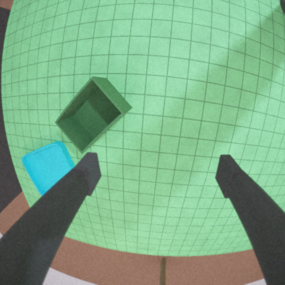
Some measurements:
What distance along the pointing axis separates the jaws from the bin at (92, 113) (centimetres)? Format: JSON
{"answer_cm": 22.0}
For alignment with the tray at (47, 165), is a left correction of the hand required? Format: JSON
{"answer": true}
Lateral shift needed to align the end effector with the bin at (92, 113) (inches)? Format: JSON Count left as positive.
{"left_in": 5.7}
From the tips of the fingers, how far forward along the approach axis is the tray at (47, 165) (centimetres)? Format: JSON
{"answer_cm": 21.6}
